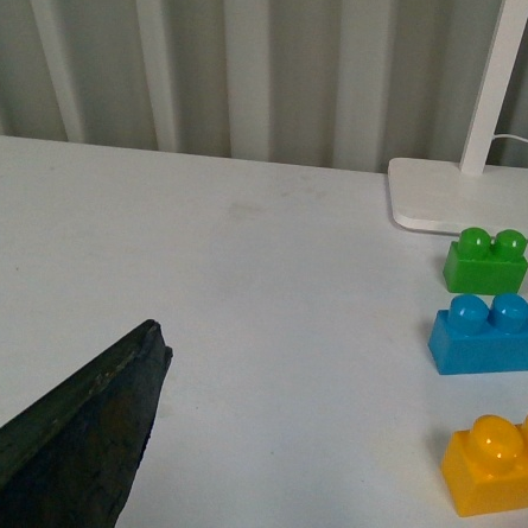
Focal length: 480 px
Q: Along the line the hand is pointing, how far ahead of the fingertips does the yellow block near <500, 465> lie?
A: ~72 millimeters
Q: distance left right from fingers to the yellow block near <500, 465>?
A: right by 85 millimeters
